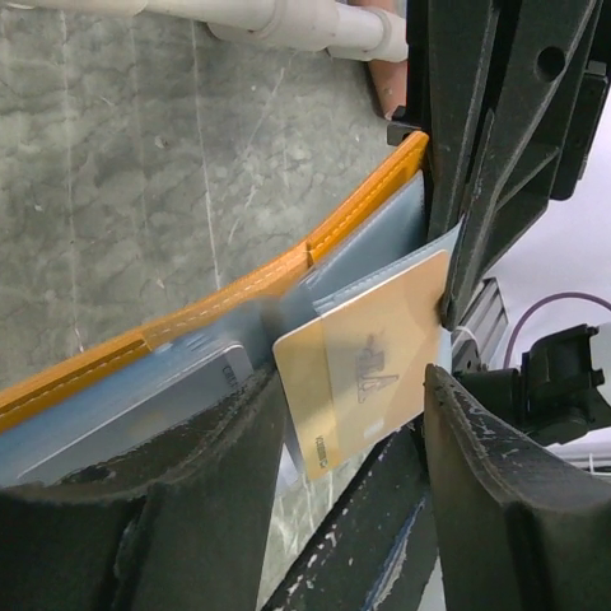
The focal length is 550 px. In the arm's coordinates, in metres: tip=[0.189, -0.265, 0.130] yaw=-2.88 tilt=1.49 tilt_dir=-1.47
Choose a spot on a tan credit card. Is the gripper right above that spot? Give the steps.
Tan credit card: pixel (350, 359)
Spot straight below the gripper: (334, 377)
Gap right in the picture ≈ 0.002 m
Gap up in the picture ≈ 0.006 m
Picture right, in the arm's axes = (cos(yaw), sin(yaw)) = (cos(-2.88), sin(-2.88)) = (-0.966, -0.259)
Picture up, in the arm's axes = (-sin(yaw), cos(yaw)) = (0.259, -0.966)
Move = gap right × picture right + gap up × picture up = 0.002 × (-0.966, -0.259) + 0.006 × (0.259, -0.966) = (0.000, -0.006) m
New position = tip + move = (0.189, -0.265) + (0.000, -0.006) = (0.189, -0.271) m
Length of the move = √(0.000² + (-0.006)²) = 0.006 m
Lined up (within 0.02 m)? 0.006 < 0.02, so yes
